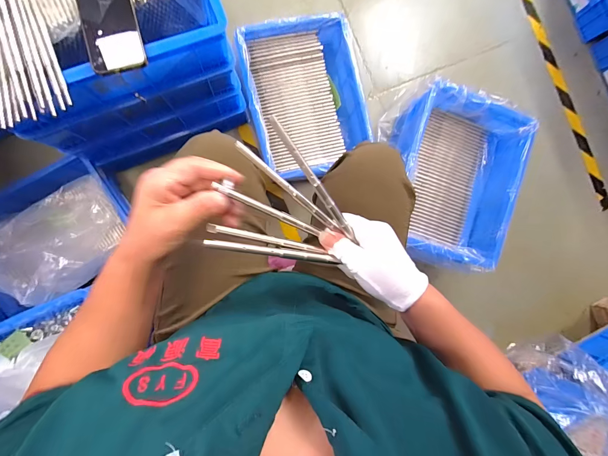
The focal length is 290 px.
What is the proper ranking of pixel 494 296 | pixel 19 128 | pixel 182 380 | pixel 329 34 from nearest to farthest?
pixel 182 380 → pixel 19 128 → pixel 329 34 → pixel 494 296

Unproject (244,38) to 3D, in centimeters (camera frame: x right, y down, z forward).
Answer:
(-15.5, -49.1, 75.2)

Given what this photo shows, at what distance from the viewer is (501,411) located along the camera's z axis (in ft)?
0.70

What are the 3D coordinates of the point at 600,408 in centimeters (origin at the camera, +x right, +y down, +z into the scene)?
(62.9, 38.2, 61.5)

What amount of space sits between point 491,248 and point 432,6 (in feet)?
2.63

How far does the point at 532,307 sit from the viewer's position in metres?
1.18

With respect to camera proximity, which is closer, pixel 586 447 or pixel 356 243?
pixel 356 243

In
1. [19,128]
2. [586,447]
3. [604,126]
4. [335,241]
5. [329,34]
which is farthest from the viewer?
[604,126]

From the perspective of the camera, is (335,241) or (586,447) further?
(586,447)

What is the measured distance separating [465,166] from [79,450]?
89.8cm

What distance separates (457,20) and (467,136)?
46.2 centimetres

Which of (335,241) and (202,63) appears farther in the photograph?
(202,63)

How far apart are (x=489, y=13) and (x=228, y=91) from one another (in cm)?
87.5

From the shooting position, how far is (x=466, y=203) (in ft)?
2.61

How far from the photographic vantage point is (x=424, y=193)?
79.5 centimetres

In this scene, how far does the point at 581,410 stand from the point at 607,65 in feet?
3.34

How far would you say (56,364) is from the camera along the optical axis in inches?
11.77

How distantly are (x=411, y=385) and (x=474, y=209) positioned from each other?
2.452 ft

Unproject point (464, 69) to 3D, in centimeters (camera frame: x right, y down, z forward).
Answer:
(50.9, -50.3, 91.7)

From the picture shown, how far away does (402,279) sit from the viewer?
0.29 m

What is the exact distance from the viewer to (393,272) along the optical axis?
297mm

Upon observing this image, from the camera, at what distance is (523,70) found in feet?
3.02

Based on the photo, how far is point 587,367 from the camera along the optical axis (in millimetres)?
651
